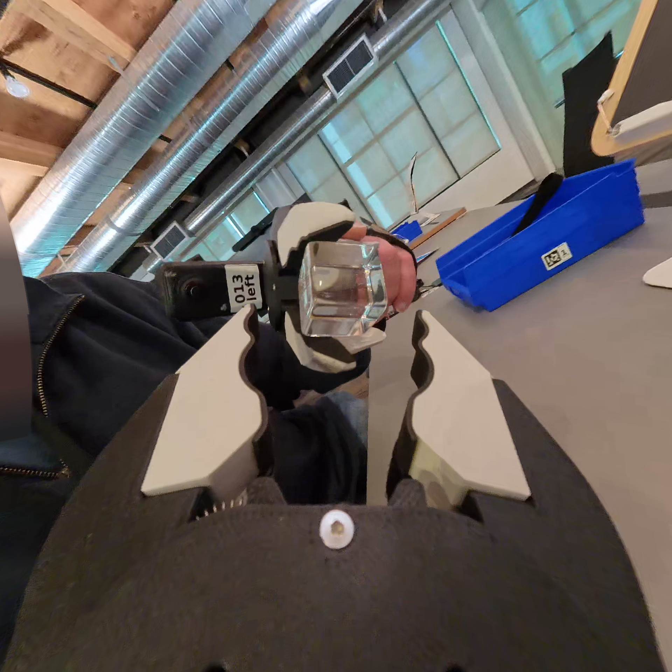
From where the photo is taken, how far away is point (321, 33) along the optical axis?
2753 mm

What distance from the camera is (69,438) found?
0.762 ft

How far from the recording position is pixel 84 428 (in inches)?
9.60

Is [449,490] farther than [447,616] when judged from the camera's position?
Yes

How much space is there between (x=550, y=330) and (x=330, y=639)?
451 mm

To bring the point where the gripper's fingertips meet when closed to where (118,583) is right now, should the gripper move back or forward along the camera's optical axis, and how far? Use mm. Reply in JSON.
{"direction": "back", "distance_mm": 107}

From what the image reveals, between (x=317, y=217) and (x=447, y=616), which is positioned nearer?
(x=447, y=616)

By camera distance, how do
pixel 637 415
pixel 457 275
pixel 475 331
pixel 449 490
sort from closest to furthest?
pixel 449 490
pixel 637 415
pixel 475 331
pixel 457 275

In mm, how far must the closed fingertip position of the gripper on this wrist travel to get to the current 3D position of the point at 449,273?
619

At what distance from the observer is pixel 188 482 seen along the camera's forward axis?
60 mm

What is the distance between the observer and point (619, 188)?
43.3cm

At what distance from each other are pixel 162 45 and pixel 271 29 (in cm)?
105.2

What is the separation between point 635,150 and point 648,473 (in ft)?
13.455

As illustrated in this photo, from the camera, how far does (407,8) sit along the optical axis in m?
3.502

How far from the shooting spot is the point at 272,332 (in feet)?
1.542

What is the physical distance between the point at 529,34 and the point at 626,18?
1.117 meters

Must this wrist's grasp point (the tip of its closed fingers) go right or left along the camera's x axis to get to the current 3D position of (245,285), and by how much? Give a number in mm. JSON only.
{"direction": "left", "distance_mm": 79}

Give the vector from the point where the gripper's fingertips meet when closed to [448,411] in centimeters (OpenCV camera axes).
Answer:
(3.0, 3.6, -7.5)

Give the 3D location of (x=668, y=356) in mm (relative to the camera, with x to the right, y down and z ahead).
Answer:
(298, 18, 253)

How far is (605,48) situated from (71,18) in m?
3.050

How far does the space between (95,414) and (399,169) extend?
18.300 ft

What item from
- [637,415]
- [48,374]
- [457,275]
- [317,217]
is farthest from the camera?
[457,275]

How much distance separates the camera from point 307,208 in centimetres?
14.1

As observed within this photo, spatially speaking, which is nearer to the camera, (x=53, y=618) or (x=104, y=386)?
(x=53, y=618)

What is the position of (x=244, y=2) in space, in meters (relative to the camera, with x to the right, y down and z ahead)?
(-0.687, -2.510, 2.125)

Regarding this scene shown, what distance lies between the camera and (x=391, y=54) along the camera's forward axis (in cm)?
388.1

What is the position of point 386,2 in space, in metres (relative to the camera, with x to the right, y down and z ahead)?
(0.664, -4.404, 3.729)
